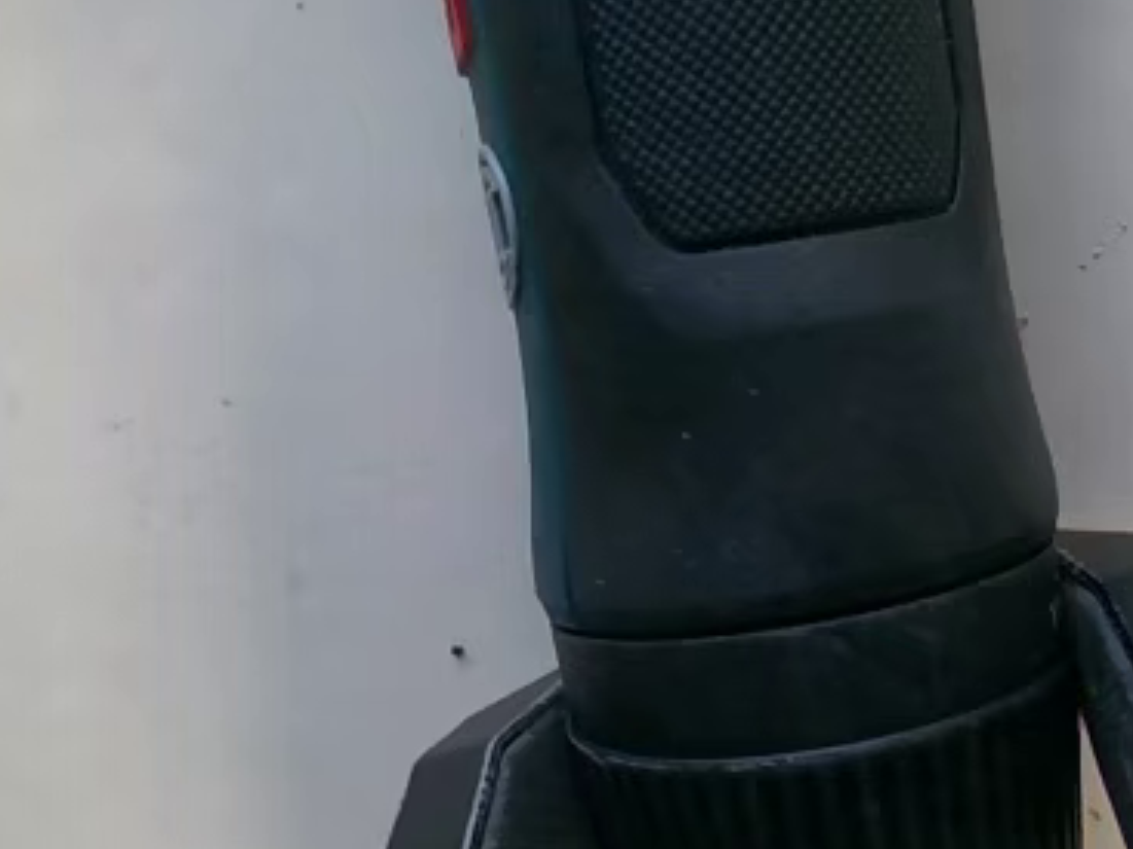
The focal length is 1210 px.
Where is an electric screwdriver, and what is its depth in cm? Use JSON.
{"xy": [714, 44], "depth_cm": 6.9}
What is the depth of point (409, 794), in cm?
8.0
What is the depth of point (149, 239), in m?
0.112
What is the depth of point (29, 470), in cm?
12.1
